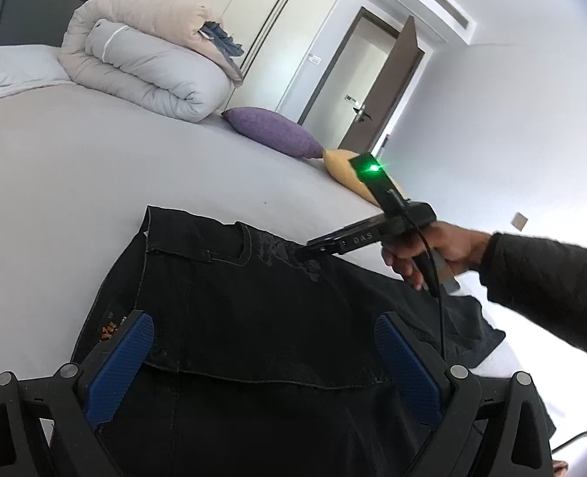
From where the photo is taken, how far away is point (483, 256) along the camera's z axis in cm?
29.0

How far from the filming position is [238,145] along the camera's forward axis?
73.7 centimetres

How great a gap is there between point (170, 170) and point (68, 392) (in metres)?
0.387

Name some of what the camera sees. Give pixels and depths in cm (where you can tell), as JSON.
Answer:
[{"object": "purple cushion", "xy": [272, 133], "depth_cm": 101.5}, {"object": "yellow cushion", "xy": [342, 168], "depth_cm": 101.2}, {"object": "bed", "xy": [31, 199]}, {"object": "rolled duvet", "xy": [149, 68], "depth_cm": 69.9}]

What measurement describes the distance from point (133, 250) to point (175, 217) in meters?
0.072

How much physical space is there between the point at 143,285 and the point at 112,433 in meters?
0.104

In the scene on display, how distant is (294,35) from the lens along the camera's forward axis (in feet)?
7.259

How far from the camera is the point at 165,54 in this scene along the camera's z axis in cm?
69.9

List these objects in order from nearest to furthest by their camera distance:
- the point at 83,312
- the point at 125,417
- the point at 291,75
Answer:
the point at 125,417
the point at 83,312
the point at 291,75

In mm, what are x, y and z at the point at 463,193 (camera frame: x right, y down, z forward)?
(1340, -353, 1813)

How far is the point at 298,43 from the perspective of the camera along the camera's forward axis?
2290mm

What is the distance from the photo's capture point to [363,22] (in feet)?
7.842

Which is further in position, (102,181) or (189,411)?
(102,181)

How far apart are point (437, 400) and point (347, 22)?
3348 millimetres

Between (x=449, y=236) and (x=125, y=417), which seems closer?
(x=125, y=417)

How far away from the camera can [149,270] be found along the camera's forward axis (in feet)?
0.586

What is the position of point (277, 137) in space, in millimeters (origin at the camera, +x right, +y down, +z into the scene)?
(-56, -399, 1022)

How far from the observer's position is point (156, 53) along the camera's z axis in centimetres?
68.6
